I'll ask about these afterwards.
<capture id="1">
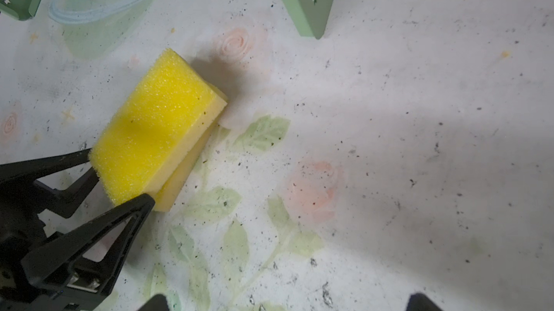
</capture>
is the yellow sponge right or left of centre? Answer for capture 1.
left
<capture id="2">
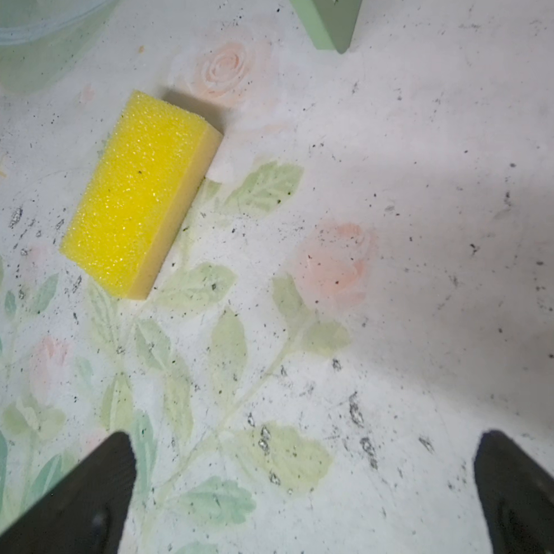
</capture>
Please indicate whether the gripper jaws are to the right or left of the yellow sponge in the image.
right
